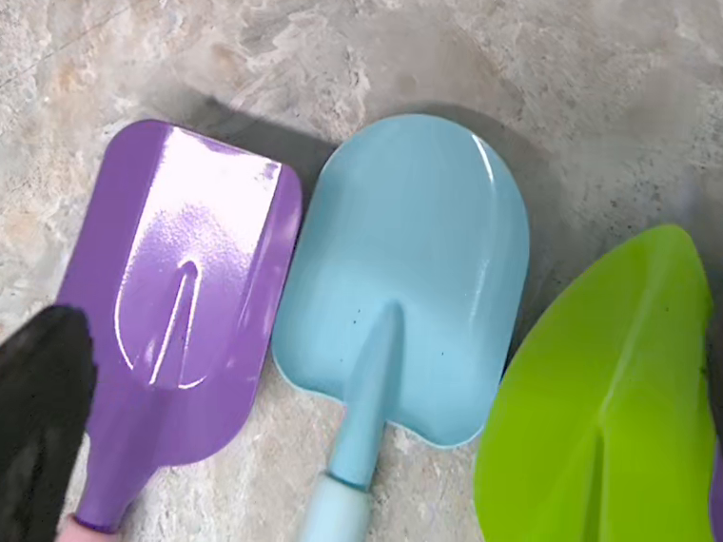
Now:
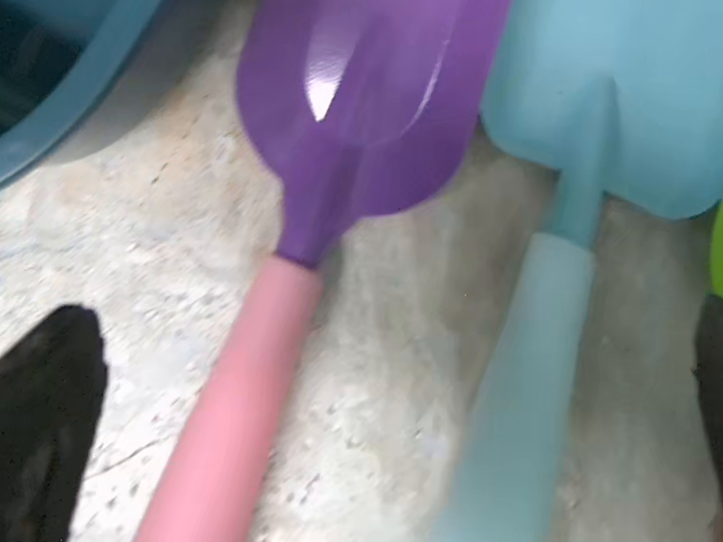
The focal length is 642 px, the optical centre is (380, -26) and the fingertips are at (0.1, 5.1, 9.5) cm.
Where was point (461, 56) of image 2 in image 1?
[257, 303]
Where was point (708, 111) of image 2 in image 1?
[477, 337]
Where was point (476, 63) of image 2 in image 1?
[269, 310]
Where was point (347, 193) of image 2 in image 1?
[152, 441]
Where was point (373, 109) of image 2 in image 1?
[179, 355]
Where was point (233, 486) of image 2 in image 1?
out of view
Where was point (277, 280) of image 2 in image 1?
out of view
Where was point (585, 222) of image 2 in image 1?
[365, 461]
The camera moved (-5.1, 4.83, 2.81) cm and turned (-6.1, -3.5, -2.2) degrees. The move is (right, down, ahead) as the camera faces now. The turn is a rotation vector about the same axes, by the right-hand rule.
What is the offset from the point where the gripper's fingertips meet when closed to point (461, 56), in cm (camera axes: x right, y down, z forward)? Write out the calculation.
Match in image 1: (257, 303)
Lens distortion: small
Without the rotation = (257, 303) rotated by (6.1, 3.5, 2.2) degrees = (291, 214)
Parallax in x = 291 − 461 = -170 px
Pixels from centre = 291 − 380 = -89 px
Depth = (focal length × move right − pixels from centre × move ahead) / parallax = (642 × (-5.1) − (-89) × 2.81) / (-170) = (-3274.2 − (-250.09)) / (-170) = -3024.11 / (-170) = 17.8 cm
Right of the camera ≈ 2.3 cm
Down from the camera ≈ 2.1 cm
Offset = (right, down, depth) − fingertips = (2.3, 2.1, 17.8) − (0.1, 5.1, 9.5) = (2.2, -3.0, 8.3) cm
Would the fingertips close on that exact spot? no
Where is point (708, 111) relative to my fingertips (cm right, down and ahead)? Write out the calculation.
Match in image 1: (477, 337)
Lens distortion: small
Without the rotation = (477, 337) rotated by (6.1, 3.5, 2.2) degrees = (499, 259)
Parallax in x = 499 − 708 = -209 px
Pixels from centre = 499 − 380 = 119 px
Depth = (focal length × move right − pixels from centre × move ahead) / parallax = (642 × (-5.1) − 119 × 2.81) / (-209) = (-3274.2 − 334.39) / (-209) = -3608.59 / (-209) = 17.3 cm
Right of the camera ≈ 8.9 cm
Down from the camera ≈ 3.4 cm
Offset = (right, down, depth) − fingertips = (8.9, 3.4, 17.3) − (0.1, 5.1, 9.5) = (8.8, -1.7, 7.8) cm
Would the fingertips close on that exact spot? no
